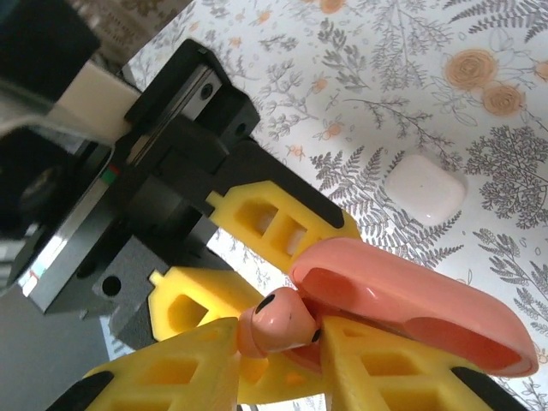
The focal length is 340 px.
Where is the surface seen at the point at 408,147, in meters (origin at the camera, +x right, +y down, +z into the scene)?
(0.120, -0.052, 0.303)

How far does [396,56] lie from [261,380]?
1.085 ft

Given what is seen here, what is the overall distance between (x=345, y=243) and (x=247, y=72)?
1.221 feet

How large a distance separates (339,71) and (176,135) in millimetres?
300

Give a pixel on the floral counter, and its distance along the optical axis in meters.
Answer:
[479,51], 0.296 meters

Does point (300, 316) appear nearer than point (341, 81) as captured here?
Yes

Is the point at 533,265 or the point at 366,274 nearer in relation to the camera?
the point at 366,274

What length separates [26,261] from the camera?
10.2 cm

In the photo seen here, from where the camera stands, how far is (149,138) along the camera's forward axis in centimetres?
10.4

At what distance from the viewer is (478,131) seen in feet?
0.921

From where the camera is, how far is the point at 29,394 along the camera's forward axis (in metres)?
0.423

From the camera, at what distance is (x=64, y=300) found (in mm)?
100

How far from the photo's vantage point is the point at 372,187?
0.308m

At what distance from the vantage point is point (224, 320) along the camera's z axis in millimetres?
87

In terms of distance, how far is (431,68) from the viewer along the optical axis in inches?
12.24

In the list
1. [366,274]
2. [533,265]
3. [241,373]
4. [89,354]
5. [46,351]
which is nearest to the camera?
[366,274]

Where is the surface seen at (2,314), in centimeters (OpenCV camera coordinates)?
(-40.8, 16.3, 49.2)

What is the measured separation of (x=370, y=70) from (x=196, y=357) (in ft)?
1.102
